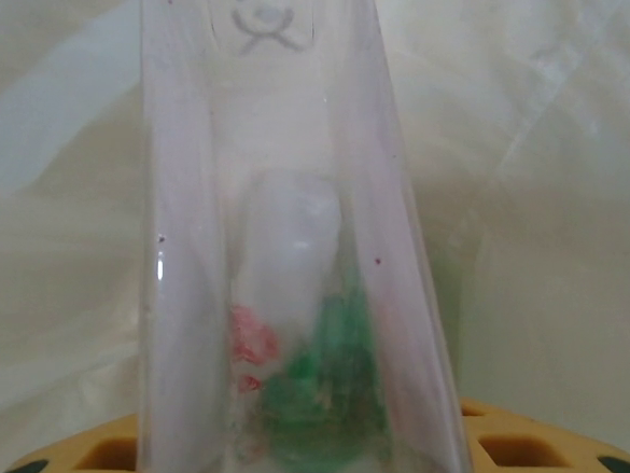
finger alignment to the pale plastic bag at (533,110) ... 84 mm right, 51 mm up
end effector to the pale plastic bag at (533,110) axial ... 104 mm
